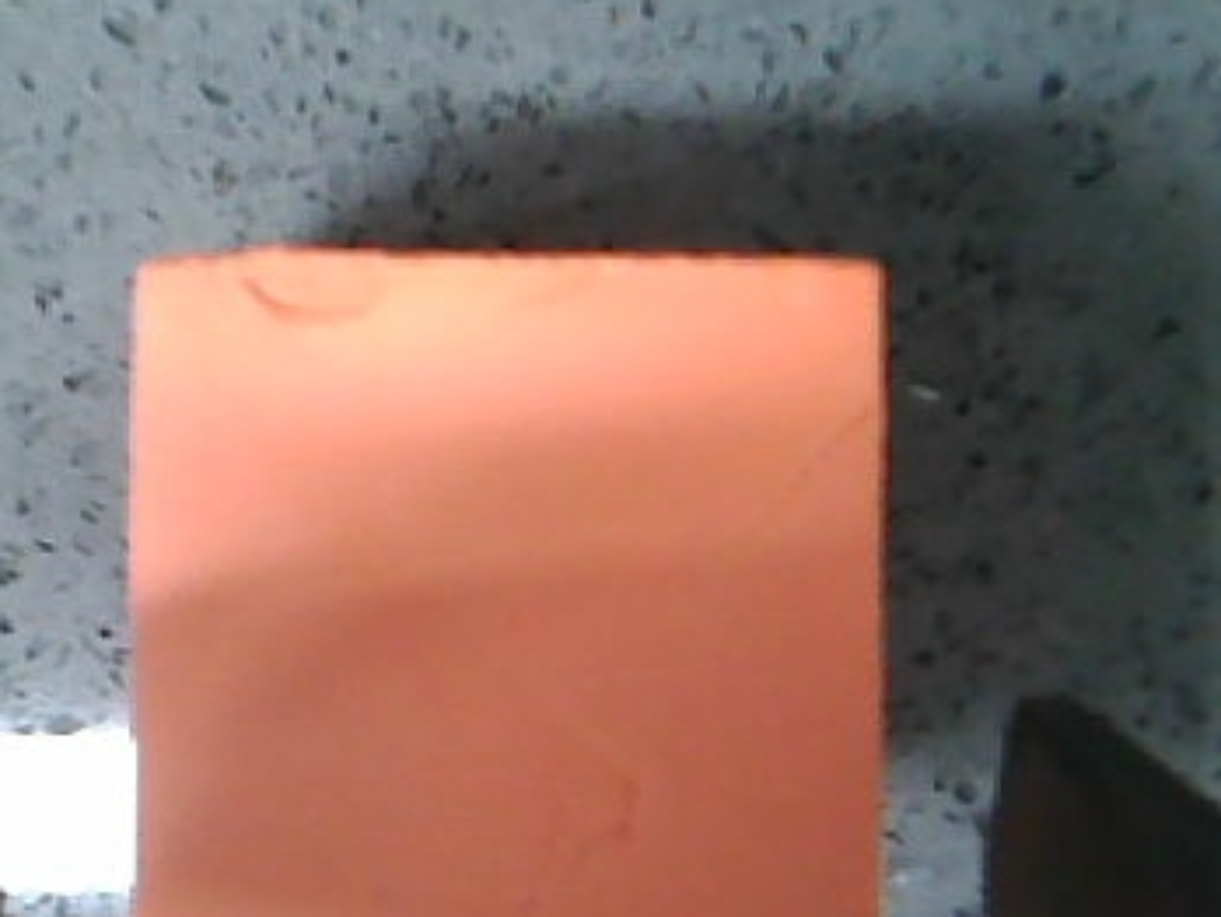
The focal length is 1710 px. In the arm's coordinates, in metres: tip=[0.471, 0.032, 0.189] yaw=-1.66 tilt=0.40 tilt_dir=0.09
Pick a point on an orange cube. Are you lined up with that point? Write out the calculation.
Orange cube: pixel (505, 537)
Where the gripper would land: (526, 836)
Gap right in the picture: about -0.001 m
Gap up in the picture: about 0.021 m
Picture right, in the arm's axes = (cos(yaw), sin(yaw)) = (cos(-1.66), sin(-1.66)) = (-0.089, -0.996)
Picture up, in the arm's axes = (-sin(yaw), cos(yaw)) = (0.996, -0.089)
Move = gap right * picture right + gap up * picture up = -0.001 * (-0.089, -0.996) + 0.021 * (0.996, -0.089) = (0.021, -0.001) m
New position = tip + move = (0.471, 0.032) + (0.021, -0.001) = (0.492, 0.031) m
Distance to move = sqrt(0.021^2 + (-0.001)^2) = 0.021 m
Lined up (within 0.02 m)? 0.021 >= 0.02, so no
